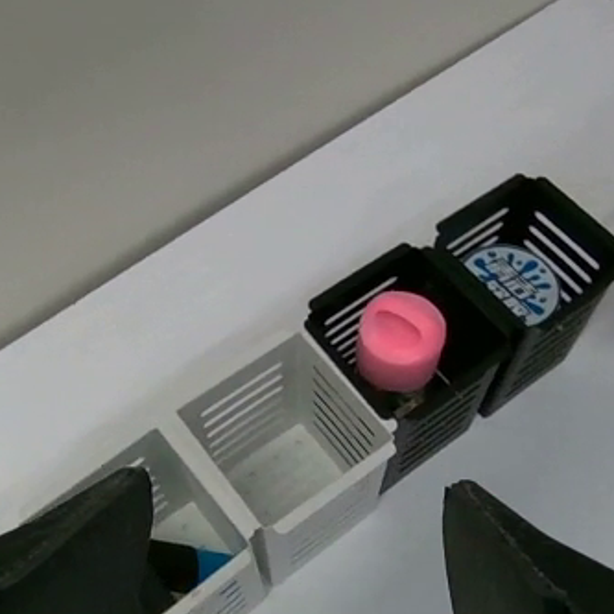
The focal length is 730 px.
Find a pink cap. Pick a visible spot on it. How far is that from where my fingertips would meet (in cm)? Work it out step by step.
Where the fingertips would meet: at (293, 493), depth: about 14.9 cm
Pink cap: at (402, 327), depth: about 34.1 cm
Forward = object depth - fingertip depth = 34.1 - 14.9 = 19.2 cm
Right of the fingertips: about 4.4 cm
Down from the fingertips: about -5.6 cm
Distance = sqrt(forward^2 + right^2 + down^2) = sqrt(19.2^2 + 4.4^2 + (-5.6)^2) = 20.5 cm
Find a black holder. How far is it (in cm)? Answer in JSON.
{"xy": [430, 415], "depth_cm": 36.5}
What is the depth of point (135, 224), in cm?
49.7
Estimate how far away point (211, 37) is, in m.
0.422
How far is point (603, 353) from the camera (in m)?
0.487
